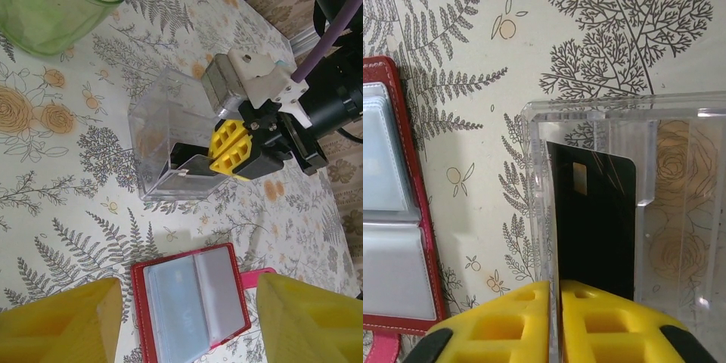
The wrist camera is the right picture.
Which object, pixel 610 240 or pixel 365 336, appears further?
pixel 365 336

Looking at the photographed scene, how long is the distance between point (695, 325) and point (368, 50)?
8.12 inches

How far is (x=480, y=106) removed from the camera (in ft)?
0.449

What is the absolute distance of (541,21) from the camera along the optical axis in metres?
0.120

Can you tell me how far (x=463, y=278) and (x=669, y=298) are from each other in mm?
110

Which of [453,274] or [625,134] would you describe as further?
[453,274]

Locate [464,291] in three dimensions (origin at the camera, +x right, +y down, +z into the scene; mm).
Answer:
(-46, 64, 172)

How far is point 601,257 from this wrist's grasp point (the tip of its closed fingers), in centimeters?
1.9

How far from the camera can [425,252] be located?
0.536ft

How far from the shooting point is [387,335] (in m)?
0.197

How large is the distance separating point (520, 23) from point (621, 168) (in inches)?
3.12

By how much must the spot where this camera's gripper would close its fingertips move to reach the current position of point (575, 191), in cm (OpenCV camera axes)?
(0.7, -3.2, 0.6)

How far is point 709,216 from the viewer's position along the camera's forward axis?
0.405 feet

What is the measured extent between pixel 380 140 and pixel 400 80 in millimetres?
31

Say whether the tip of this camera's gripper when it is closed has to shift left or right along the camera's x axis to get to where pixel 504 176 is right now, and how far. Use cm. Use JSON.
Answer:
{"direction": "left", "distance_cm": 2.3}

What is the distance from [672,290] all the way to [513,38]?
0.443 feet

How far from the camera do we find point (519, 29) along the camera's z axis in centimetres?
12.3

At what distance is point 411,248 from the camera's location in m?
0.163

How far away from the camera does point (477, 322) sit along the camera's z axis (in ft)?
0.215

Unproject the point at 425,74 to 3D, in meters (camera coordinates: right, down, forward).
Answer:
(-0.056, -0.050, 0.139)

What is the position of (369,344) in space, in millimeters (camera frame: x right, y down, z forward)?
(-122, 114, 208)

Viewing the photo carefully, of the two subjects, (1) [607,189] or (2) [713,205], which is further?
(2) [713,205]

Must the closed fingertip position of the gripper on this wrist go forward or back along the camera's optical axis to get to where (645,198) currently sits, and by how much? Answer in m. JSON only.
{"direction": "forward", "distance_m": 0.035}

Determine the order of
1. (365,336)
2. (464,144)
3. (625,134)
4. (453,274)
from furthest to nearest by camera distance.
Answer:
(365,336)
(453,274)
(464,144)
(625,134)

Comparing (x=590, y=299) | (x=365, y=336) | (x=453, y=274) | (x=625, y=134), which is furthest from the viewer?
(x=365, y=336)

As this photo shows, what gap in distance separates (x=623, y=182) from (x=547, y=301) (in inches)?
1.52

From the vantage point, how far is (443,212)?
0.160m
